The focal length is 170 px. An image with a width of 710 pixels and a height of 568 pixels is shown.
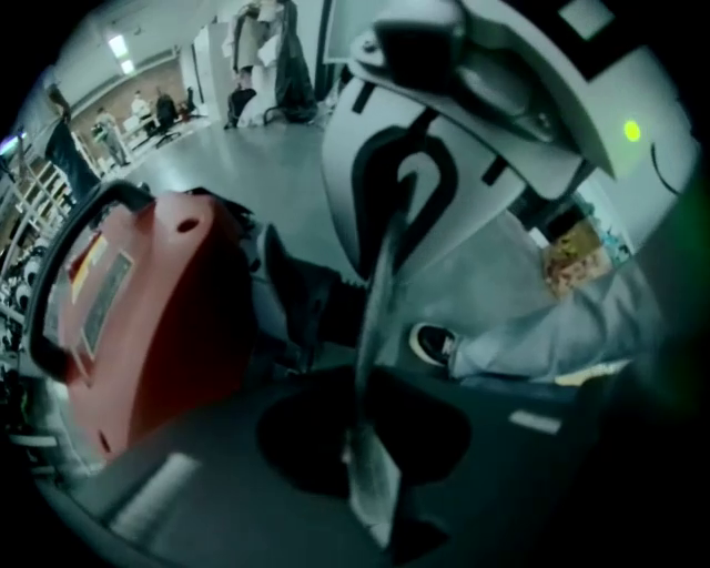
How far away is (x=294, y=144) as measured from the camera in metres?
0.773

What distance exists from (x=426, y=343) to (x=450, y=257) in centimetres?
35.2

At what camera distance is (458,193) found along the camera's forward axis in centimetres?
7.4

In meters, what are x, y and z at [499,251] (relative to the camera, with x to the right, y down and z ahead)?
(0.693, -0.160, 0.646)

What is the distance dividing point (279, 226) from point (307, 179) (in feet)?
0.961

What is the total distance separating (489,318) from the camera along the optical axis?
51.3 cm

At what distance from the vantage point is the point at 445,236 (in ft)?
0.299

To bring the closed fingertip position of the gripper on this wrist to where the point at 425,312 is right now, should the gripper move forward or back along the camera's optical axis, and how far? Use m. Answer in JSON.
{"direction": "forward", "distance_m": 0.374}

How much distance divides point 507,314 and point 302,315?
78.3cm

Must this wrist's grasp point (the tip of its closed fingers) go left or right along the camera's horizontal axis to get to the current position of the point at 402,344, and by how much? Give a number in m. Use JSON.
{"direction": "right", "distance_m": 0.123}

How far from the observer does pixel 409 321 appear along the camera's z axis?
0.466 m

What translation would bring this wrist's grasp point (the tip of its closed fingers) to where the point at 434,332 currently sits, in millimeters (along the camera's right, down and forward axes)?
(207, 75, 308)

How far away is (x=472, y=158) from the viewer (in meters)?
0.060

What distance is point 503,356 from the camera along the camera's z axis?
0.305 meters

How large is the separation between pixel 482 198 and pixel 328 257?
47.8 cm

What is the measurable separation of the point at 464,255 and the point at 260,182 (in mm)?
926

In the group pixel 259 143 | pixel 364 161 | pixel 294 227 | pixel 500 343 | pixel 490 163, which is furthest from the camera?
pixel 259 143

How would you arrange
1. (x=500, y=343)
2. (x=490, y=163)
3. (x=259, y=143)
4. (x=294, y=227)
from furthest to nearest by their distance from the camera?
(x=259, y=143), (x=294, y=227), (x=500, y=343), (x=490, y=163)

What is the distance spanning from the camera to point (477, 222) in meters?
0.079

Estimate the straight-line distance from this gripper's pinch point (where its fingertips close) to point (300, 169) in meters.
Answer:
0.872

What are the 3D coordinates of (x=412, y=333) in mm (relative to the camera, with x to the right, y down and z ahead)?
(152, 129, 422)

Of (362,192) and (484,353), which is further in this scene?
(484,353)

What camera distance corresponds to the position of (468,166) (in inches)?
2.50

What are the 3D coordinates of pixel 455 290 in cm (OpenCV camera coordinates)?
(34.9, 1.9, 52.9)

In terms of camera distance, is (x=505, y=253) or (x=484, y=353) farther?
(x=505, y=253)

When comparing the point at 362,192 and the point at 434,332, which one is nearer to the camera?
the point at 362,192

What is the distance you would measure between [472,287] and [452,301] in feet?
0.394
